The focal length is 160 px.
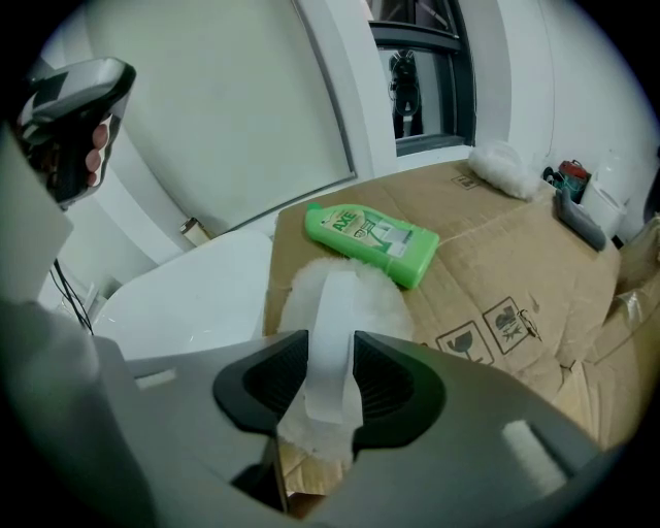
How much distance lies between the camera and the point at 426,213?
0.240m

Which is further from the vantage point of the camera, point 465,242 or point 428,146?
point 428,146

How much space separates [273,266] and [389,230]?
19.1 centimetres

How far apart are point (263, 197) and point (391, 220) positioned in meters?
0.611

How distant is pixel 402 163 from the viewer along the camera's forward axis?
64.2cm

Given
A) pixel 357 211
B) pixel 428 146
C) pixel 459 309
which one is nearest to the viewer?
pixel 459 309

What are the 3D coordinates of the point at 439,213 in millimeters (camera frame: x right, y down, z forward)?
(189, -80, 231)

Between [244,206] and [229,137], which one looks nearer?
[229,137]

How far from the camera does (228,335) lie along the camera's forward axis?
377 mm

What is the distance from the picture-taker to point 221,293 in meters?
0.415

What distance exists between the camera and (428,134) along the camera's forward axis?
788mm

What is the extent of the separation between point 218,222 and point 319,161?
1.823ft

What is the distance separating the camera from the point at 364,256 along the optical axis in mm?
193

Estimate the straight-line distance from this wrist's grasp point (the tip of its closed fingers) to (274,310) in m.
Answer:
0.120

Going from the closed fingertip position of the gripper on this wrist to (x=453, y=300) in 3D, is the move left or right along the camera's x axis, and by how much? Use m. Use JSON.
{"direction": "right", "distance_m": 0.150}

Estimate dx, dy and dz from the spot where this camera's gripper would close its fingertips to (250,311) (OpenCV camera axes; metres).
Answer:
(-0.213, 0.089, 0.283)

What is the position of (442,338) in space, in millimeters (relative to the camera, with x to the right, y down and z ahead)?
(120, 84, 134)

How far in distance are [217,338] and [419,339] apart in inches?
20.32

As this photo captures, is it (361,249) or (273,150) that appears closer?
(361,249)

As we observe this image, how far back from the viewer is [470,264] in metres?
0.164

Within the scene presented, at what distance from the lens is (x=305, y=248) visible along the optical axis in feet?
0.867

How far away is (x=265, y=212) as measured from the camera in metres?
0.684

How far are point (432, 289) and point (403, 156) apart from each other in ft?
2.764

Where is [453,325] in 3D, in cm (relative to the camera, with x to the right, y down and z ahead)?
(13.5, 7.1, 13.7)

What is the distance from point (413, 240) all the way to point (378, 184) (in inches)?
8.91

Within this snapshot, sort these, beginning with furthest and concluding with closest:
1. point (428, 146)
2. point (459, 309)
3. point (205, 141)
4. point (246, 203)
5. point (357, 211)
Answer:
point (428, 146), point (246, 203), point (205, 141), point (357, 211), point (459, 309)

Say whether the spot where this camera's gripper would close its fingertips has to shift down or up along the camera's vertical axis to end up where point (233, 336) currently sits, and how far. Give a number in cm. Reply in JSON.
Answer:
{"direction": "down", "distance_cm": 16.4}
